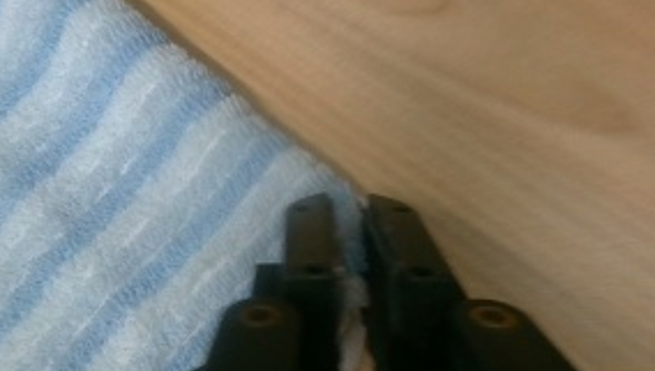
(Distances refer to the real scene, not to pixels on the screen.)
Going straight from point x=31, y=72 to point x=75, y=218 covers 0.04m.
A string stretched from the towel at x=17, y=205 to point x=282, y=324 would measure 0.07m.
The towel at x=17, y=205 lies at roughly 0.10m from the camera.
